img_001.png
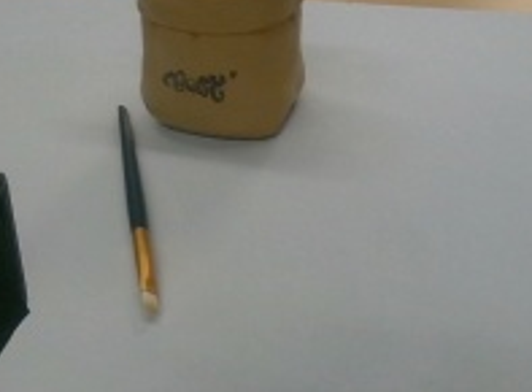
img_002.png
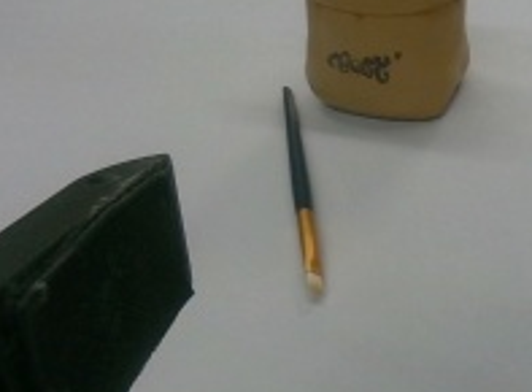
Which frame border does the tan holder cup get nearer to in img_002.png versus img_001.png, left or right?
right
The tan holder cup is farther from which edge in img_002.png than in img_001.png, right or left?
left
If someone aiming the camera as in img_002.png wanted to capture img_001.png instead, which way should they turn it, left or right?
right
